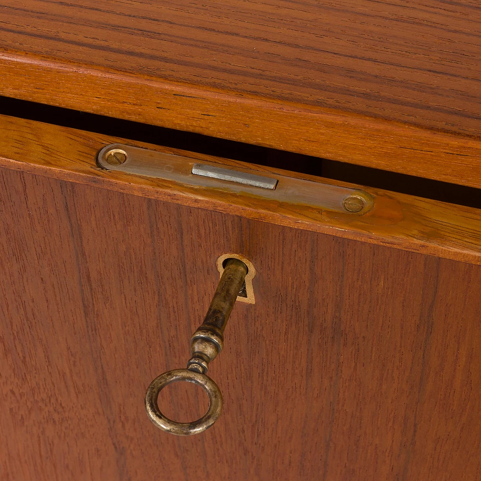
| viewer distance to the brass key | 25 cm |
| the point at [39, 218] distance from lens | 28 cm |
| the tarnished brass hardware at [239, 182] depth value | 25 cm |
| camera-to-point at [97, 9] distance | 26 cm |
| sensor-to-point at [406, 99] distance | 24 cm |
